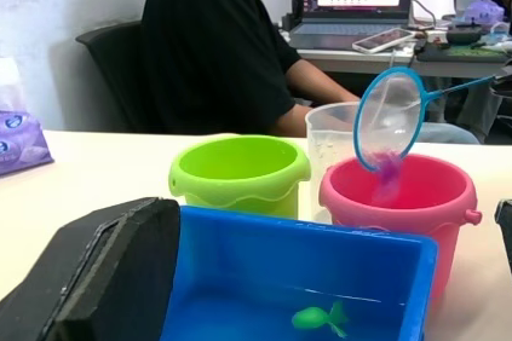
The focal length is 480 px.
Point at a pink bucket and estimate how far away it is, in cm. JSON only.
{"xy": [436, 212], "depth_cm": 31.9}
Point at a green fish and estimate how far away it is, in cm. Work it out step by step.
Pixel: (309, 318)
Opposite edges: (300, 311), (346, 321)
Span in pixels = sqrt((346 - 300)^2 + (321 - 311)^2) = 47 px
Real span: about 3.3 cm
Distance from the camera = focal length * real span / span in pixels = 480 * 3.3 / 47 = 33.7 cm
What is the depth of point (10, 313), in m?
0.059
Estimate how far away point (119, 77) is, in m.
0.878
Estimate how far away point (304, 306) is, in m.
0.348
